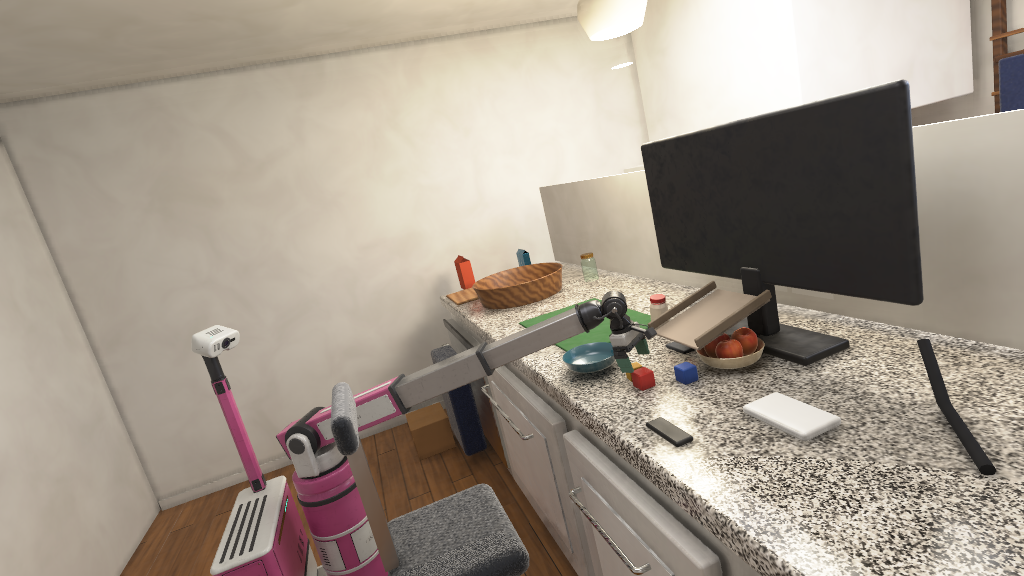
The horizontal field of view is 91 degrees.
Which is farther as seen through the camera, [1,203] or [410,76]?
[410,76]

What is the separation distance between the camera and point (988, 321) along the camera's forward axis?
4.084 feet

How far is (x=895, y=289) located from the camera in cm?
115.7

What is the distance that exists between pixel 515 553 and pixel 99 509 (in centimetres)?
282.9

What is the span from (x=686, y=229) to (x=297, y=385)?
3.00 metres

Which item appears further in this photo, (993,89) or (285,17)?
(993,89)

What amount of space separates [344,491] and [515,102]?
3087mm

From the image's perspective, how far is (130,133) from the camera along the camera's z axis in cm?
316.3

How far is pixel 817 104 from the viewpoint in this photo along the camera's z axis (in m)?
1.21

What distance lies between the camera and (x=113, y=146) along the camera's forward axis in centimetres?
314.4

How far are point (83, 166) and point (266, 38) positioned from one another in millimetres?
1400

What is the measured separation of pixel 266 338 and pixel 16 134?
1824 millimetres

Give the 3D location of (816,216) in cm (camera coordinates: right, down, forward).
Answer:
(77.5, -18.2, 129.5)

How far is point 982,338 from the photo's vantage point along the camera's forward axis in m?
1.27

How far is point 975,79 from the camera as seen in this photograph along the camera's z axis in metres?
3.35

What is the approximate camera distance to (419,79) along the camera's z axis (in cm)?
366.5

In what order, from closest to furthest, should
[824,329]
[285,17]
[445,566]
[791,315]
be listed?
1. [445,566]
2. [824,329]
3. [791,315]
4. [285,17]

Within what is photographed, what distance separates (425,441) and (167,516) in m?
1.80

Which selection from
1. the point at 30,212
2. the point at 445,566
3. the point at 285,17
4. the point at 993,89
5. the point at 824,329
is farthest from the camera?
the point at 993,89

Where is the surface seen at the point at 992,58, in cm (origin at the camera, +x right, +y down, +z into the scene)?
(306.0, -146.2, 324.0)

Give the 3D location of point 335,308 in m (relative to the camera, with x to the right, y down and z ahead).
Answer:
(-1.277, 0.148, 3.682)

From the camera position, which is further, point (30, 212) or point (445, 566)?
point (30, 212)

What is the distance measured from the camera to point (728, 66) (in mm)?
3255
